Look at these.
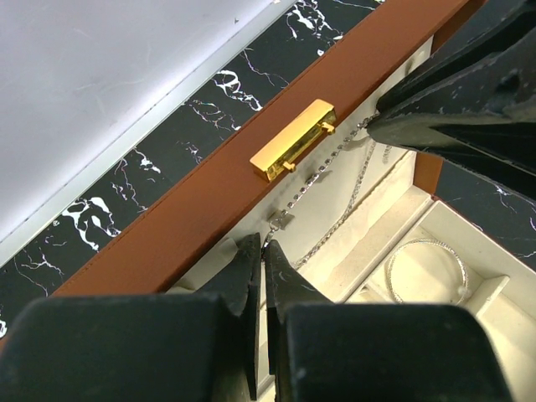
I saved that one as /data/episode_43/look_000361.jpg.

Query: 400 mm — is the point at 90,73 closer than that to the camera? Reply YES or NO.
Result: YES
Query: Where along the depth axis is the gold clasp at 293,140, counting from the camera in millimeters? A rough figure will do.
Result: about 105 mm
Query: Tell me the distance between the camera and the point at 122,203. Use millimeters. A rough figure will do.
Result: about 339 mm
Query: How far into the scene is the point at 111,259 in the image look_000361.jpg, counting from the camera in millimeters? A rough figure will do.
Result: about 107 mm
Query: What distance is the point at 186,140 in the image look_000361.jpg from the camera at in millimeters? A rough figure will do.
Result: about 360 mm
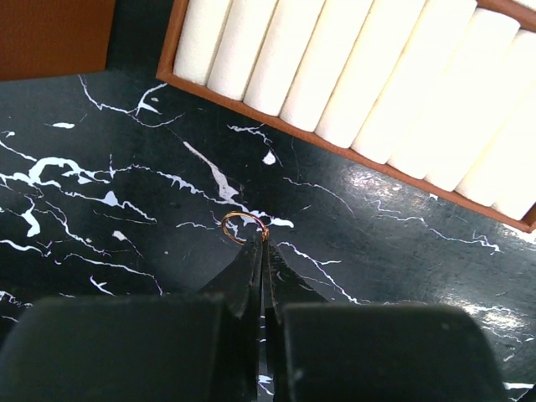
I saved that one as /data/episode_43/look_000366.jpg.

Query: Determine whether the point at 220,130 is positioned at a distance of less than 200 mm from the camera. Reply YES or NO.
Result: YES
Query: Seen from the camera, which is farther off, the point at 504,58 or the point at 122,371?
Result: the point at 504,58
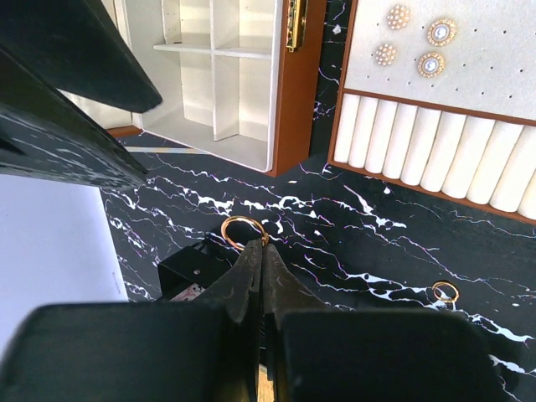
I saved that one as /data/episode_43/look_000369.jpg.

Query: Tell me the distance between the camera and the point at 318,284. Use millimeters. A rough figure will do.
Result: about 90 mm
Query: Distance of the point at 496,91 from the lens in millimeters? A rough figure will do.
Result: about 192 mm
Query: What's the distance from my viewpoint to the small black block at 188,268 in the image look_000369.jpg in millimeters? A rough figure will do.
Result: about 421 mm
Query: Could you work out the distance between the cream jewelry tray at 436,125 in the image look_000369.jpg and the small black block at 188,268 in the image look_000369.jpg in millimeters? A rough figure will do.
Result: about 326 mm
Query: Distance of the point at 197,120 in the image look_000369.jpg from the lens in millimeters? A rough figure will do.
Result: about 373 mm
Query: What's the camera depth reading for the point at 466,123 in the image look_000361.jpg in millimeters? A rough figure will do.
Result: about 90 mm
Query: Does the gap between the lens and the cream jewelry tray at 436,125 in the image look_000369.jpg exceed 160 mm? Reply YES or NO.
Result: YES
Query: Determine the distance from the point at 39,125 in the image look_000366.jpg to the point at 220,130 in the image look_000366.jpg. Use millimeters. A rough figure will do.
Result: about 85 mm
